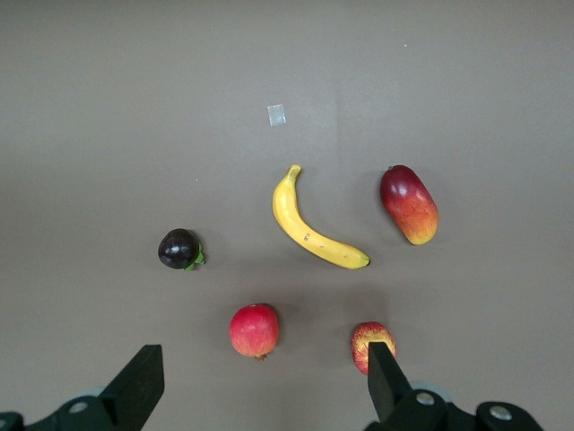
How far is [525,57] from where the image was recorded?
1.635ft

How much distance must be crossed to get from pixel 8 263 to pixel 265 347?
471 mm

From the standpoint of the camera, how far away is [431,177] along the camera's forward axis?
0.529 metres

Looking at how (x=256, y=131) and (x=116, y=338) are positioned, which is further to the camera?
(x=116, y=338)

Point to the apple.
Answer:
(366, 341)

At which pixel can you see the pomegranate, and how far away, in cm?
(255, 330), 51.4 cm

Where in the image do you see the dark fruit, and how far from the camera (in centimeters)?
(179,250), 52.0 centimeters

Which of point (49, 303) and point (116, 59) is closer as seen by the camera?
point (116, 59)

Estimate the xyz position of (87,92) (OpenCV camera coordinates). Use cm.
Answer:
(-32.3, -20.2, 54.9)

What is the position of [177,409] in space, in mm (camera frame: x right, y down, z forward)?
(-200, 336, 612)

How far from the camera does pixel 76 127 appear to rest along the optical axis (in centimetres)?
55.8

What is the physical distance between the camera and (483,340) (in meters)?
0.556

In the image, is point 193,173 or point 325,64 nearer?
point 325,64

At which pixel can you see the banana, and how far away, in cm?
(307, 236), 51.6 cm

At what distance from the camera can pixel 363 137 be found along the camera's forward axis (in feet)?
1.737

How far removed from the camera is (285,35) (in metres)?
0.518

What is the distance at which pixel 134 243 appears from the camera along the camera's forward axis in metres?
0.577

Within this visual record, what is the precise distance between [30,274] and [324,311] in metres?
0.509

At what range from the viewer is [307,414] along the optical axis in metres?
0.595

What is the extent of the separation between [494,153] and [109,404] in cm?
57.0

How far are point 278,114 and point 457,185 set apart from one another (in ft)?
0.967

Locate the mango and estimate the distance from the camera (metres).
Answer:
[410, 204], 0.482 metres
